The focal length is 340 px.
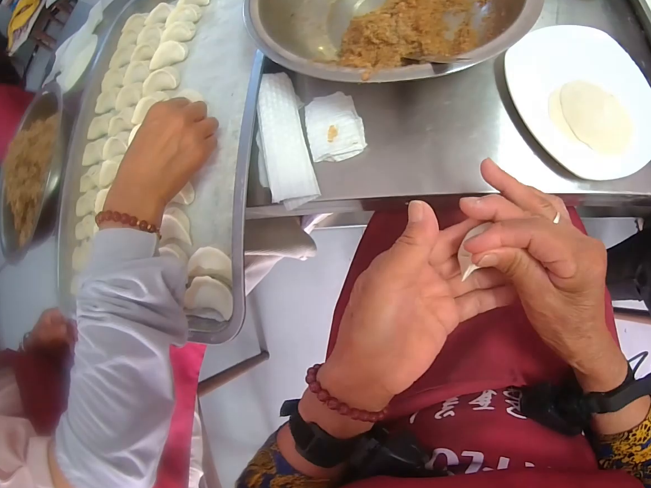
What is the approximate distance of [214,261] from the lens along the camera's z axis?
0.317 metres

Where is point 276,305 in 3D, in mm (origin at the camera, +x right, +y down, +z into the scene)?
(-141, 168, 941)

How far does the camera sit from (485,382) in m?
0.267

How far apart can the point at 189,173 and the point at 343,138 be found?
0.146m

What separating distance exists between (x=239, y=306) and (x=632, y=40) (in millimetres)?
556

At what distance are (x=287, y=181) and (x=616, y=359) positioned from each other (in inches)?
12.37

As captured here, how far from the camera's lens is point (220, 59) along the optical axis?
1.217 ft

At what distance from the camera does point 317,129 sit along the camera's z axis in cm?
31.5

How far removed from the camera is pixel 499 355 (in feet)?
0.925

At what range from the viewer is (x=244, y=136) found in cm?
30.0

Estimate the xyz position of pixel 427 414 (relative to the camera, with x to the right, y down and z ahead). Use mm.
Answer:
(82, 152, 265)

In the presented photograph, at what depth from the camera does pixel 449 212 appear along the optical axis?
24.1cm

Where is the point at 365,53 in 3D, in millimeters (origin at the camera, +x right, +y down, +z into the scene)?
(28, -186, 298)

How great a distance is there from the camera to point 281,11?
32.0 centimetres

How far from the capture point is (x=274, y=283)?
37.46 inches
